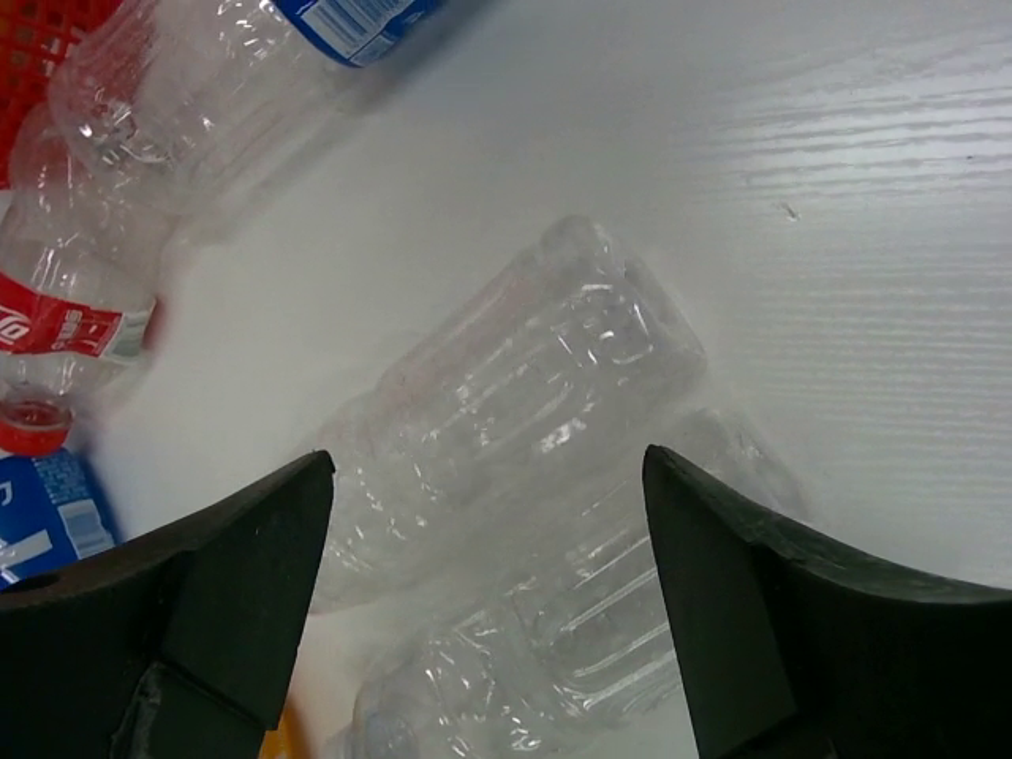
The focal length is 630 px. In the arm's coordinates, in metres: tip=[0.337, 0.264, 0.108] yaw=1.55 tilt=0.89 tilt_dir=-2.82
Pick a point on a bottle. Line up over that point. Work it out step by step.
Bottle: at (563, 356)
Spot straight below the gripper: (582, 425)
Offset right in the picture ≈ -0.007 m
Offset up in the picture ≈ 0.025 m
Picture right, in the arm's axes = (cos(yaw), sin(yaw)) = (cos(1.55), sin(1.55)) = (0.021, 1.000)
Picture up, in the arm's axes = (-sin(yaw), cos(yaw)) = (-1.000, 0.021)
Move = offset right × picture right + offset up × picture up = -0.007 × (0.021, 1.000) + 0.025 × (-1.000, 0.021) = (-0.025, -0.006) m
Goal = tip + move = (0.337, 0.264) + (-0.025, -0.006) = (0.312, 0.258) m
Distance to move = √((-0.025)² + (-0.006)²) = 0.026 m
Already lined up (within 0.02 m)? 0.026 ≥ 0.02, so no
